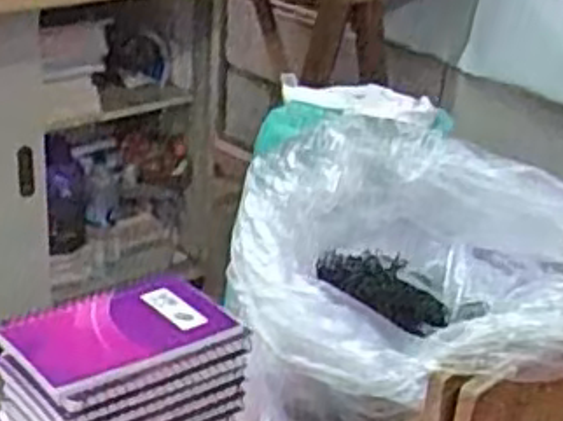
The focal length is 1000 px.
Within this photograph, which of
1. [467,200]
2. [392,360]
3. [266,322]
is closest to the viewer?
[392,360]

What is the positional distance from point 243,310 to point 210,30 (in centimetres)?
129.6

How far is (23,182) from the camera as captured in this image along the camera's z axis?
1.855 m

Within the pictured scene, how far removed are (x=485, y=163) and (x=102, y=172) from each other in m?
1.497

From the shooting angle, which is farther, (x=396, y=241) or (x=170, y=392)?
(x=396, y=241)

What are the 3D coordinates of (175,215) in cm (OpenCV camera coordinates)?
(-23.6, 1.2, 221.8)

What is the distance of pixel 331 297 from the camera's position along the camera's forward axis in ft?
2.088

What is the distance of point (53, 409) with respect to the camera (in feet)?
1.829

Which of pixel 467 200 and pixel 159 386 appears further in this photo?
pixel 467 200

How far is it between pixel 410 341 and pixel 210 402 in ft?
0.442

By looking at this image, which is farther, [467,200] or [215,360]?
[467,200]

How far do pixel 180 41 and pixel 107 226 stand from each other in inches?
17.48

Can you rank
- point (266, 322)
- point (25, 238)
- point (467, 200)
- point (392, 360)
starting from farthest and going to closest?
point (25, 238) > point (467, 200) > point (266, 322) > point (392, 360)

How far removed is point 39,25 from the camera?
5.555 feet

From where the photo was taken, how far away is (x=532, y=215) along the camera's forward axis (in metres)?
0.685

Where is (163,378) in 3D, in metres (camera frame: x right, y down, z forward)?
(-0.070, 0.100, 0.586)

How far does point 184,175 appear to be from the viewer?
7.207ft

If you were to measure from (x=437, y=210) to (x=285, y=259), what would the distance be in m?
0.139

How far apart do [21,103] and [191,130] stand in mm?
472

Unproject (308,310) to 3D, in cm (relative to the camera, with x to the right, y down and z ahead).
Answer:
(1.7, 6.4, 63.6)

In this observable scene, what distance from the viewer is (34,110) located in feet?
5.909

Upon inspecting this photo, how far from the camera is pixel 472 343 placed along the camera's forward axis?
58.7 cm

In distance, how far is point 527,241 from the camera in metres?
0.698
